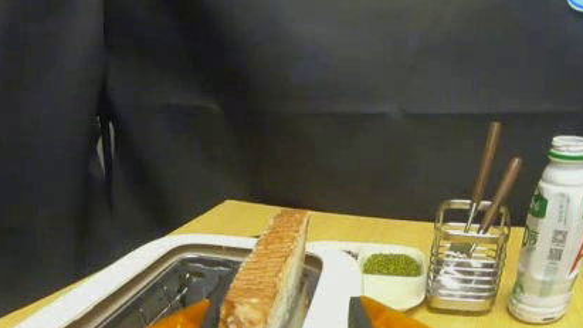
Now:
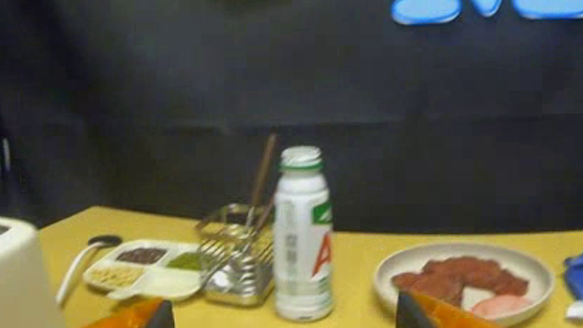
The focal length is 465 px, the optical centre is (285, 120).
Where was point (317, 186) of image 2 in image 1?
out of view
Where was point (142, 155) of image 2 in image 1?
[290, 143]
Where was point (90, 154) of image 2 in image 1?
[223, 140]
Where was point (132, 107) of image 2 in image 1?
[281, 89]
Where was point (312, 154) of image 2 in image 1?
[582, 143]
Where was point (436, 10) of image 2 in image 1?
out of view
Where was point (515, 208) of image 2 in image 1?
out of view
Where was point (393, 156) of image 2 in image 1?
hidden
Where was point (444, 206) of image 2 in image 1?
out of view
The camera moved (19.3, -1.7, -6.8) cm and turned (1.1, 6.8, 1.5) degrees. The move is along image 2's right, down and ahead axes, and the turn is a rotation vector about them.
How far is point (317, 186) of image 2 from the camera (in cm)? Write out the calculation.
In image 1: out of view, so can't triangulate
Depth by eye: about 44.4 cm
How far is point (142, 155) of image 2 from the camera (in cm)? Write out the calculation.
In image 1: (290, 143)
Lens distortion: too large to triangulate
Depth by eye: about 87.5 cm
